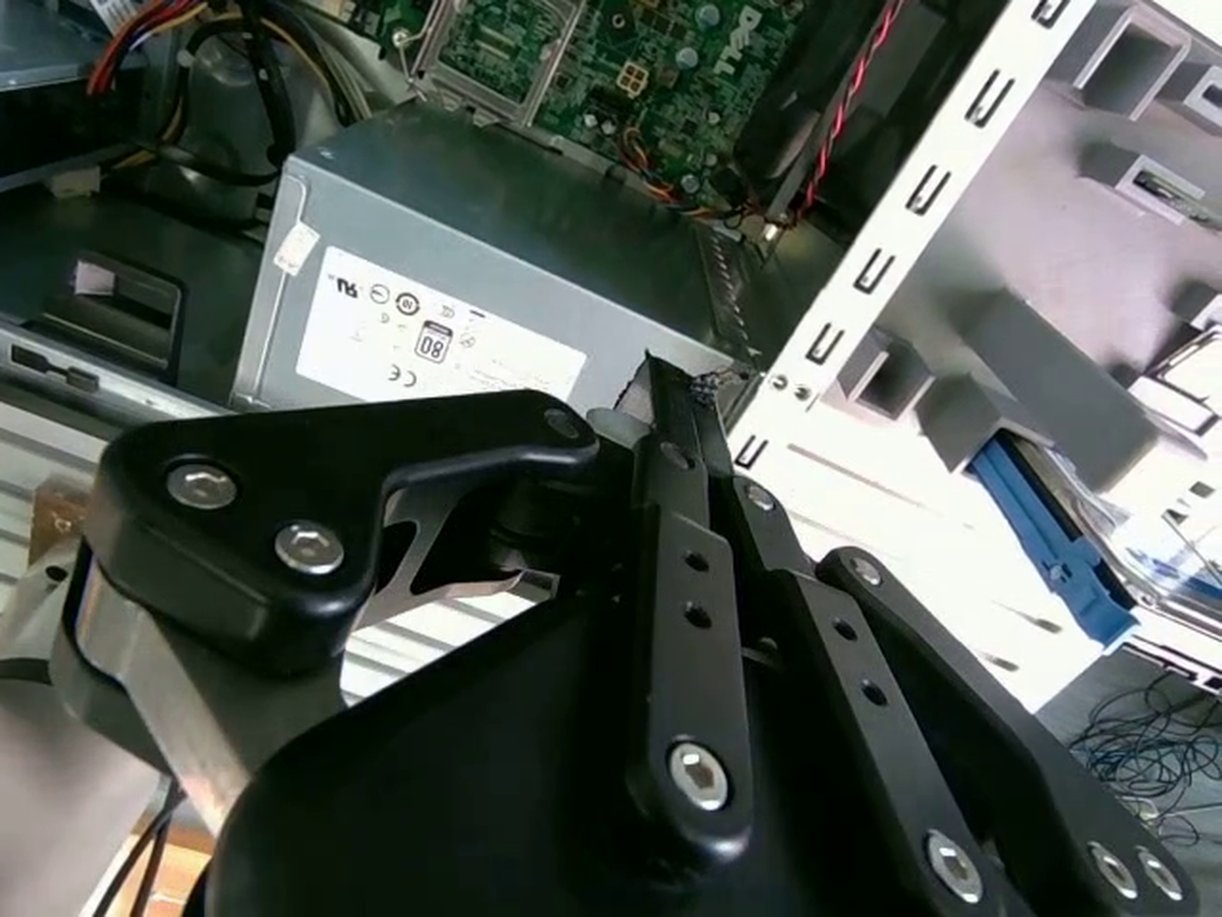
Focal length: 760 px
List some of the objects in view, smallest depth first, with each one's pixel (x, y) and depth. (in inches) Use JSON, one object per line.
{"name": "gray metal power supply", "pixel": [419, 251], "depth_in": 8.1}
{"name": "blue plastic bracket", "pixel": [1068, 564], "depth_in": 11.4}
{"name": "black cable bundle", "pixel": [249, 25], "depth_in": 11.5}
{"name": "green circuit board", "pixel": [690, 77], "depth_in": 11.9}
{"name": "black cable bundle", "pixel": [157, 831], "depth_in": 19.6}
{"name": "black cable bundle", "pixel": [1150, 759], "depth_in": 68.6}

